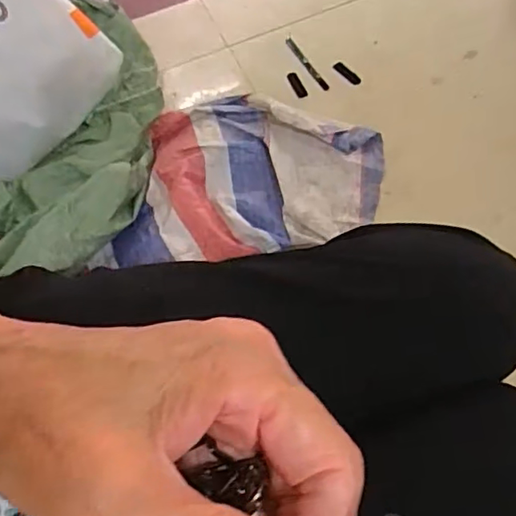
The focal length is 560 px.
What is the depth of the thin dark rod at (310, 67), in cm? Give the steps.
Endpoints: (286, 38), (327, 91)
Real span: about 11.6 cm
Span in the image = sqrt((327 - 286)^2 + (91 - 38)^2) = 67 px
Depth = focal length * real span / span in the image = 560 * 11.6 / 67 = 97.0 cm
